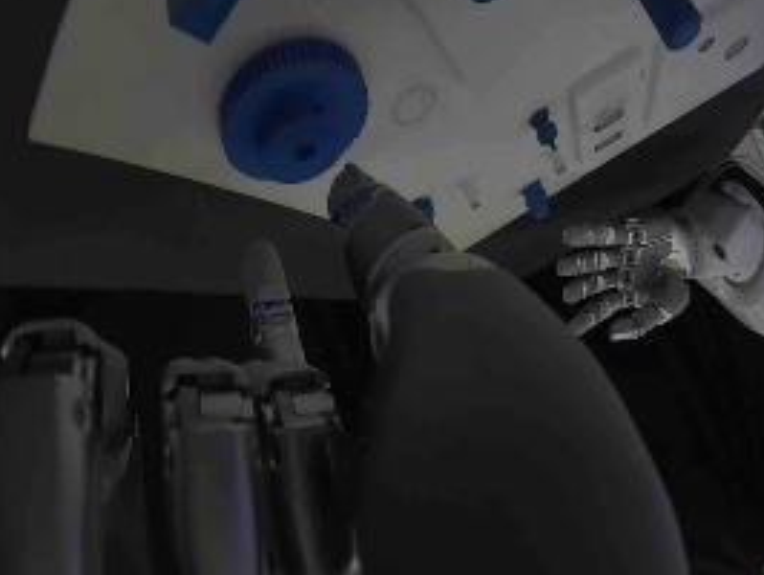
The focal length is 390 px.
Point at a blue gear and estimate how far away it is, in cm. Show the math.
Position in the image: (291, 107)
Edge pixels: (292, 41), (292, 182)
Size in the image = 182 - 41 = 141 px
True size: about 4.6 cm
Distance = focal length * true size / size in the image = 390 * 4.6 / 141 = 12.7 cm
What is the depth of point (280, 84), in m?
0.121
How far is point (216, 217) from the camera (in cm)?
19.9
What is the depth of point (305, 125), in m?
0.130
